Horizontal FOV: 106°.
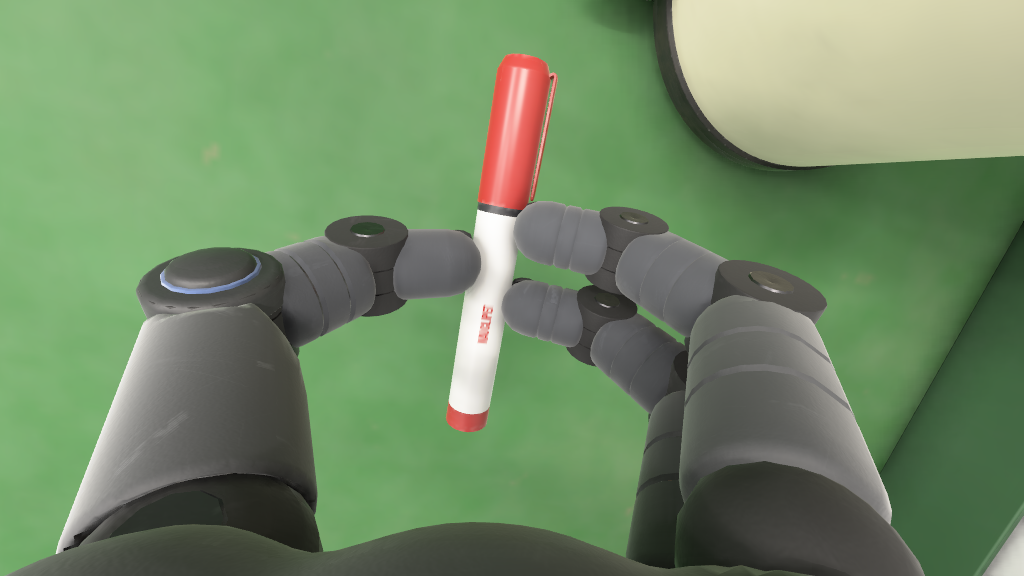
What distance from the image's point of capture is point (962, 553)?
363 millimetres

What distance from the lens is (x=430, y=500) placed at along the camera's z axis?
395 millimetres

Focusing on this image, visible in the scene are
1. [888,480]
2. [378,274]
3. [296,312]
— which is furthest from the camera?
[888,480]

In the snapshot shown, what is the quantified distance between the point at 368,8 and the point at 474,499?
17.35 inches

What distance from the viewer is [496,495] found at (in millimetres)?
401

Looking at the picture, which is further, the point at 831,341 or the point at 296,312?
the point at 831,341

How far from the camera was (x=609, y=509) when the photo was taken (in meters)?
0.42

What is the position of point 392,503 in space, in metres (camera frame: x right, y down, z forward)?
(-0.120, 0.217, 0.392)

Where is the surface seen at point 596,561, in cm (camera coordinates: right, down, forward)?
(0.7, 2.4, 3.4)

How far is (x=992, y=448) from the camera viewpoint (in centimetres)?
36.0

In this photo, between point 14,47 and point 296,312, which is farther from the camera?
point 14,47

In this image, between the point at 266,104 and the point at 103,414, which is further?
the point at 103,414

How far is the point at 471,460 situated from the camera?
1.272 ft

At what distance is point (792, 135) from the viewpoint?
0.25 m

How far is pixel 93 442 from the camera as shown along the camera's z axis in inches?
13.64

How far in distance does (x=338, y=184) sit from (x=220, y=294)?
0.26 meters

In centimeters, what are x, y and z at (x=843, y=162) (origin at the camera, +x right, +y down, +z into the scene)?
(22.5, -8.5, 26.5)

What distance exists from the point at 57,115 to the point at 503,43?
0.33 metres

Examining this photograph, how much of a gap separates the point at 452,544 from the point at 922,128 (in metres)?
0.27

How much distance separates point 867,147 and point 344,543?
1.763 feet

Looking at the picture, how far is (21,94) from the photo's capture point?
0.902 feet

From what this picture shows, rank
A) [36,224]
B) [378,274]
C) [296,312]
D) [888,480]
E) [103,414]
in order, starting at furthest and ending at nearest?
[888,480] → [103,414] → [36,224] → [378,274] → [296,312]

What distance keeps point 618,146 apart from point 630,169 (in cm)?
2.2
